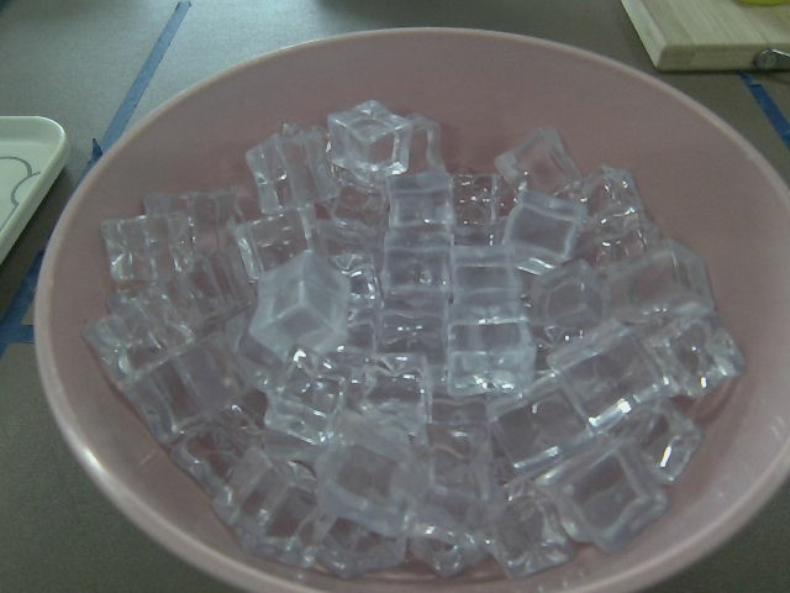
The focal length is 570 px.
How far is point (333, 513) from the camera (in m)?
0.151
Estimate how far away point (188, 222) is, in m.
0.186
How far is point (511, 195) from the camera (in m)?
0.221
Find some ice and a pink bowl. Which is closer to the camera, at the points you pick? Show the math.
Ice: pixel (607, 497), depth ~ 14.7 cm
Pink bowl: pixel (491, 85), depth ~ 22.6 cm
Comparison: 14.7 < 22.6
Answer: ice
